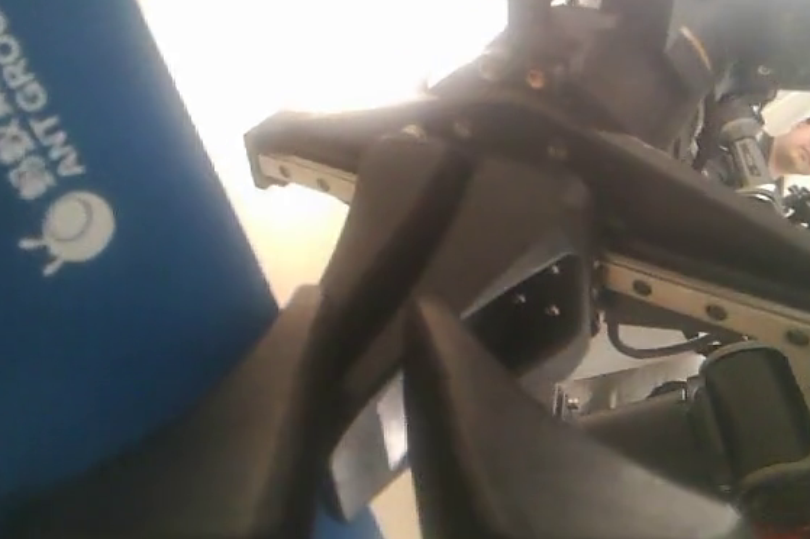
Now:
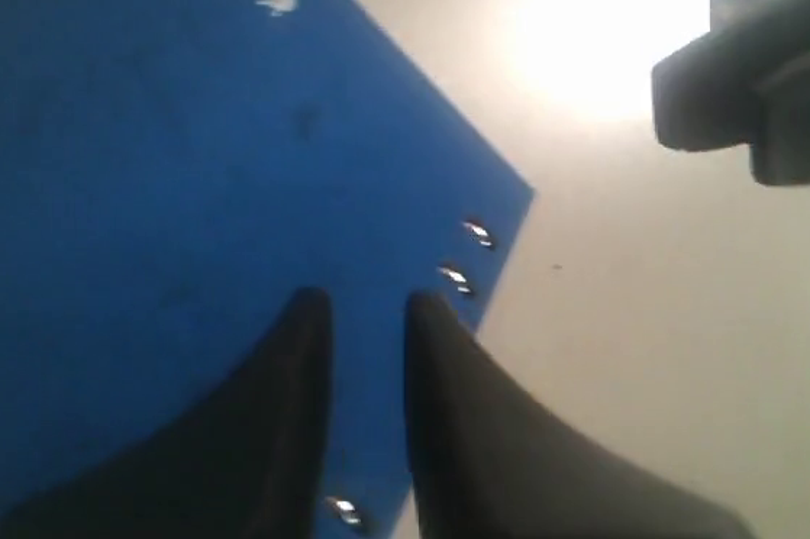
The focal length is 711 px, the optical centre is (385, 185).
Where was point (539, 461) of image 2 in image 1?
on the gripper
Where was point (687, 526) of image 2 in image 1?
on the gripper
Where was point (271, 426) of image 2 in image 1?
on the gripper
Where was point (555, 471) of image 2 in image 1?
on the gripper
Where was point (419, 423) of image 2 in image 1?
on the gripper
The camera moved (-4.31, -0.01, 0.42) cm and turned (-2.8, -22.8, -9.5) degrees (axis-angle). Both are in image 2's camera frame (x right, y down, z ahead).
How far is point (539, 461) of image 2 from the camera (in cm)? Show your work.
Same point in image 1: it moves with the camera, so can't triangulate
Estimated depth ≈ 6.8 cm
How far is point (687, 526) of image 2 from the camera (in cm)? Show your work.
Same point in image 1: it moves with the camera, so can't triangulate
Estimated depth ≈ 5.4 cm
